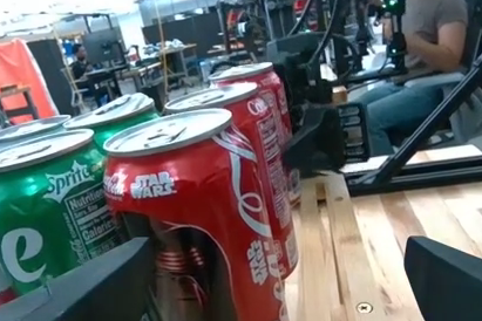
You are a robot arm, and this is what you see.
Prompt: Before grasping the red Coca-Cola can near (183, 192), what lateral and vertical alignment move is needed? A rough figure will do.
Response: Left by 3 centimeters; up by 1 centimeter

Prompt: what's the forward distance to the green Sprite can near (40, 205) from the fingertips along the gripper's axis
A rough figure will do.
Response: Roughly 4 centimeters

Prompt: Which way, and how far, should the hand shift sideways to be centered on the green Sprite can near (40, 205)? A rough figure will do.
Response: Left by 9 centimeters

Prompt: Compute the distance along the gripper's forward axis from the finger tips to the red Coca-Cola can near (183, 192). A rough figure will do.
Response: Roughly 3 centimeters

